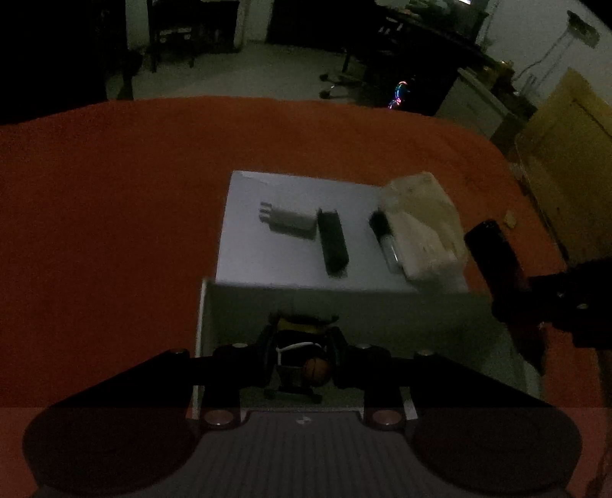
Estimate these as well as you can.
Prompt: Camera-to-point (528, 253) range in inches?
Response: 21.5in

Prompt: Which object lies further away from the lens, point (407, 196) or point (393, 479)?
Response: Point (407, 196)

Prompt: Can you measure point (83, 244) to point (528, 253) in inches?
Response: 35.8in

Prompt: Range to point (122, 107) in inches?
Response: 21.8in

